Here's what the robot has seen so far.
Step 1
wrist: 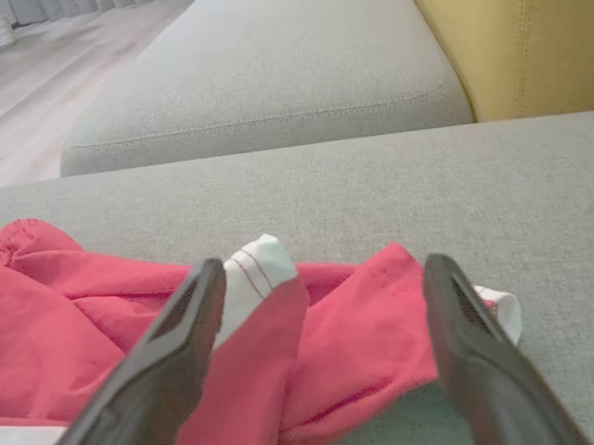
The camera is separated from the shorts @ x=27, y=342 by 22.9 centimetres.
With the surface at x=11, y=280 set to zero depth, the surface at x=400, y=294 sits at -5.4 centimetres.
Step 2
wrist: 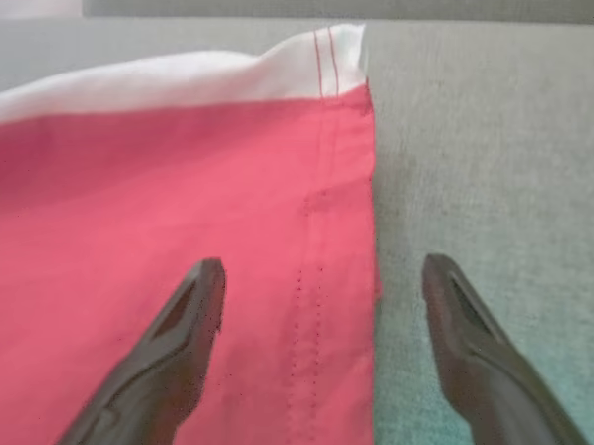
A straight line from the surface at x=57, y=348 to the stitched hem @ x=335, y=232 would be 7.9 centimetres long.
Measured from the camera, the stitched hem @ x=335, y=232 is 13.0 centimetres away.
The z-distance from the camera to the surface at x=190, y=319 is 8.9 centimetres.
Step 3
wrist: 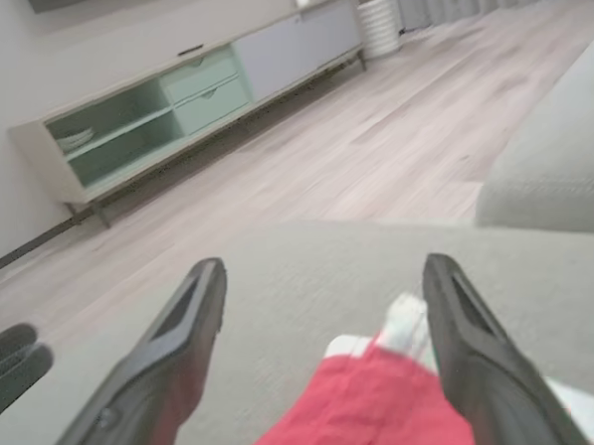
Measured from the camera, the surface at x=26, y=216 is 218.2 centimetres away.
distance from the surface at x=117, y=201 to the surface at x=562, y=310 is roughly 241.4 centimetres
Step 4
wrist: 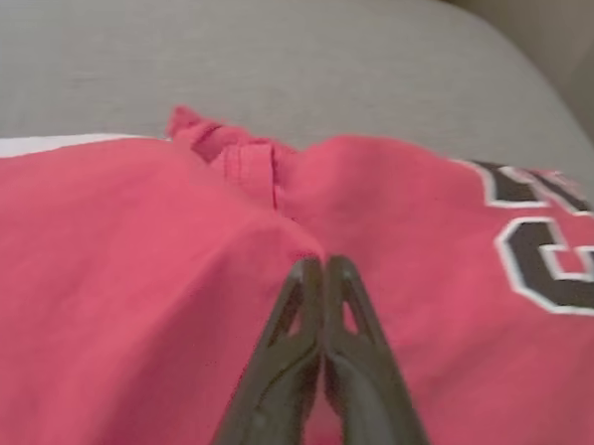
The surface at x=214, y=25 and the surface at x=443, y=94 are 16.2 centimetres apart.
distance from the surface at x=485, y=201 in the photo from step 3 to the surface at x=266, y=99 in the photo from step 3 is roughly 217.8 centimetres
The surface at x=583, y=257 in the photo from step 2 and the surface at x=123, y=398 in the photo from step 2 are 12.7 centimetres apart.
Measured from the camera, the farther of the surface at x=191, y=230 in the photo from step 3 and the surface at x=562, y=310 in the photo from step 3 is the surface at x=191, y=230 in the photo from step 3.
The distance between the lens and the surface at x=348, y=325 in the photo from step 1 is 19.5 centimetres.
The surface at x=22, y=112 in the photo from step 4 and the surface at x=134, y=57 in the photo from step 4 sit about 7.7 centimetres from each other.
